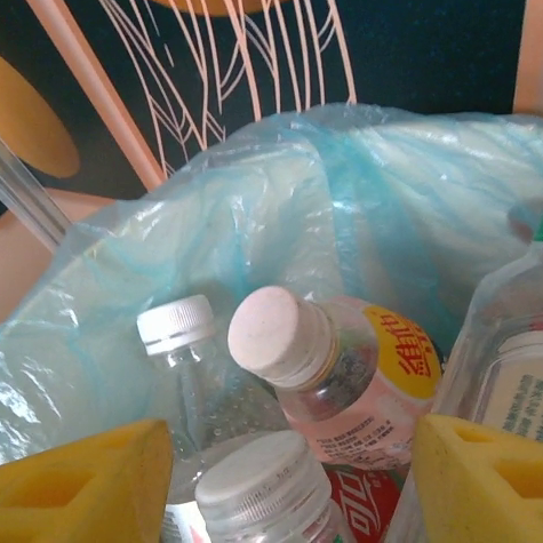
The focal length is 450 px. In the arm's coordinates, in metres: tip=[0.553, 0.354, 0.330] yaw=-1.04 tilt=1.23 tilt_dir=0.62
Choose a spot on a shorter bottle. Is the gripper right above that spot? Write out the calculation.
Shorter bottle: at (265, 494)
Spot straight below the gripper: (338, 519)
Offset right in the image ≈ -0.018 m
Offset up in the image ≈ 0.005 m
Image right, in the arm's axes = (cos(yaw), sin(yaw)) = (cos(-1.04), sin(-1.04)) = (0.506, -0.862)
Image up, in the arm's axes = (-sin(yaw), cos(yaw)) = (0.862, 0.506)
Move = offset right × image right + offset up × image up = -0.018 × (0.506, -0.862) + 0.005 × (0.862, 0.506) = (-0.005, 0.018) m
New position = tip + move = (0.553, 0.354) + (-0.005, 0.018) = (0.548, 0.372) m
Length of the move = √((-0.005)² + 0.018²) = 0.019 m
Lined up (within 0.02 m)? 0.019 < 0.02, so yes
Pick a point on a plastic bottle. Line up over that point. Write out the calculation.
Plastic bottle: at (352, 368)
Spot straight below the gripper: (338, 519)
Offset right in the image ≈ 0.010 m
Offset up in the image ≈ 0.045 m
Image right, in the arm's axes = (cos(yaw), sin(yaw)) = (cos(-1.04), sin(-1.04)) = (0.506, -0.862)
Image up, in the arm's axes = (-sin(yaw), cos(yaw)) = (0.862, 0.506)
Move = offset right × image right + offset up × image up = 0.010 × (0.506, -0.862) + 0.045 × (0.862, 0.506) = (0.044, 0.014) m
New position = tip + move = (0.553, 0.354) + (0.044, 0.014) = (0.597, 0.368) m
Length of the move = √(0.044² + 0.014²) = 0.046 m
Lined up before the move (within 0.02 m)? 0.046 ≥ 0.02, so no
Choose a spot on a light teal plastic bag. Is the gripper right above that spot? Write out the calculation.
Light teal plastic bag: at (385, 206)
Spot straight below the gripper: (338, 519)
Offset right in the image ≈ 0.033 m
Offset up in the image ≈ 0.108 m
Image right, in the arm's axes = (cos(yaw), sin(yaw)) = (cos(-1.04), sin(-1.04)) = (0.506, -0.862)
Image up, in the arm's axes = (-sin(yaw), cos(yaw)) = (0.862, 0.506)
Move = offset right × image right + offset up × image up = 0.033 × (0.506, -0.862) + 0.108 × (0.862, 0.506) = (0.110, 0.026) m
New position = tip + move = (0.553, 0.354) + (0.110, 0.026) = (0.663, 0.380) m
Length of the move = √(0.110² + 0.026²) = 0.113 m
Lined up (within 0.02 m)? 0.113 ≥ 0.02, so no
